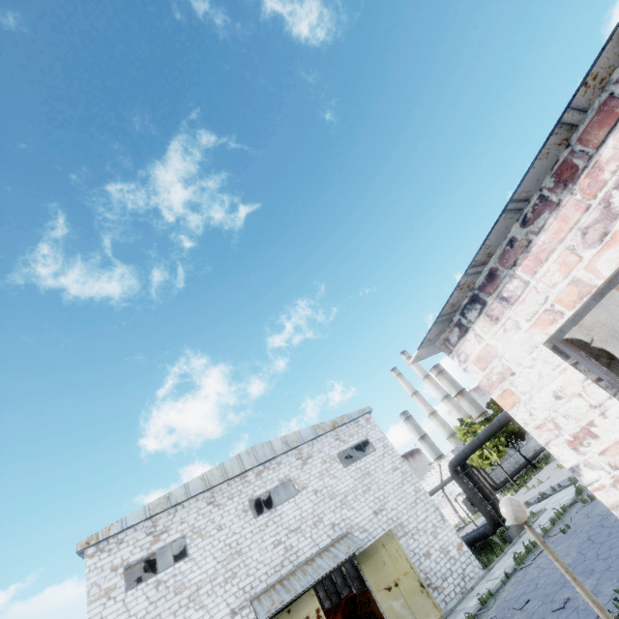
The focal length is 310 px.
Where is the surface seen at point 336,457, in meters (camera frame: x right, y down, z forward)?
(1.82, 10.13, 21.12)

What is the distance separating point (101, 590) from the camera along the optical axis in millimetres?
14344

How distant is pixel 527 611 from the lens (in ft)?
34.9

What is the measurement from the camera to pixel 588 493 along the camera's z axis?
17.5m

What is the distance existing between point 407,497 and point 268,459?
368 inches

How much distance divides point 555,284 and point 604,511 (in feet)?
60.5

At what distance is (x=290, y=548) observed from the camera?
1688 cm

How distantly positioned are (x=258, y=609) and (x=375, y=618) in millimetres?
10724

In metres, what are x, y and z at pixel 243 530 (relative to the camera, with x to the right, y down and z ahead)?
(-3.66, 12.19, 17.08)

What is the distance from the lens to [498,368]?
2834 mm

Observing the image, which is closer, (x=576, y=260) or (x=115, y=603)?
(x=576, y=260)

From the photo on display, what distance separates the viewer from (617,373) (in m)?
3.11

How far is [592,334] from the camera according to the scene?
3584 mm

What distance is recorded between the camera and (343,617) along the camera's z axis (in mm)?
24672

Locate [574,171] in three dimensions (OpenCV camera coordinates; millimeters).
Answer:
(1800, -938, 2105)

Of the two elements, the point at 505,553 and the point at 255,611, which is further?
the point at 505,553

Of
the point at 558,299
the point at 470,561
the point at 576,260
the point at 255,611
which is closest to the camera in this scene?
the point at 576,260

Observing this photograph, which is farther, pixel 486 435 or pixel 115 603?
pixel 486 435

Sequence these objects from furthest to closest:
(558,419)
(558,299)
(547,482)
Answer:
1. (547,482)
2. (558,419)
3. (558,299)

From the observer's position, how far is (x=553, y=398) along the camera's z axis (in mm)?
2494

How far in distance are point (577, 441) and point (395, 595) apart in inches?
744

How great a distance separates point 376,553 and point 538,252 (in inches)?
776

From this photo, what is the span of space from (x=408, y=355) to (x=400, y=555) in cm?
6623
